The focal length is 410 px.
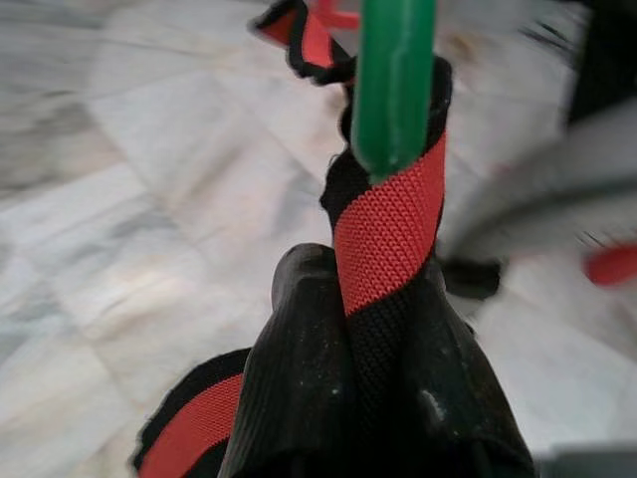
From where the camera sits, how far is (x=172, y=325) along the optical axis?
81.0cm

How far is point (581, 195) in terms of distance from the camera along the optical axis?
0.288 metres

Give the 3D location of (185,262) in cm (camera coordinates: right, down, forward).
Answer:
(-29.5, 5.4, 86.7)

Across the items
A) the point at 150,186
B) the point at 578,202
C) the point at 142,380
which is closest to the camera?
the point at 578,202

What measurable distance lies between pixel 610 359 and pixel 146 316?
3.166 ft

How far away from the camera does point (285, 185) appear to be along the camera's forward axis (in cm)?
96.8

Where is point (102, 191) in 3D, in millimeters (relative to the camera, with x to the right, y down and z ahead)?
(-511, -106, 925)

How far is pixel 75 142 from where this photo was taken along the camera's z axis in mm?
974

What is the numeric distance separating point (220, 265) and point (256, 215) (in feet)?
0.468

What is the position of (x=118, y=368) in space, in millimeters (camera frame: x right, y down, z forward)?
(-393, 254, 770)

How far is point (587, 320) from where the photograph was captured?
2.799 feet

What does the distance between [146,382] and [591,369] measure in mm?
890

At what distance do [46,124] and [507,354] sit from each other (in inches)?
47.11

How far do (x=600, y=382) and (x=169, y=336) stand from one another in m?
0.880

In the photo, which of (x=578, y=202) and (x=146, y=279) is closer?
(x=578, y=202)

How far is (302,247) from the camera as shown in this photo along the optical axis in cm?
9.1

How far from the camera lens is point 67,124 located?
3.265 feet

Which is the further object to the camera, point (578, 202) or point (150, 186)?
point (150, 186)

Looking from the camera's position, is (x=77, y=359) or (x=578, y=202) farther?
(x=77, y=359)

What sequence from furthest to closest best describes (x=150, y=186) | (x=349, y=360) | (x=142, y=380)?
1. (x=150, y=186)
2. (x=142, y=380)
3. (x=349, y=360)

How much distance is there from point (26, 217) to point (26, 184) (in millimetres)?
87

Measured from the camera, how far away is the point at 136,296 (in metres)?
0.831

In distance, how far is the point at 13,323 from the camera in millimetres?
798
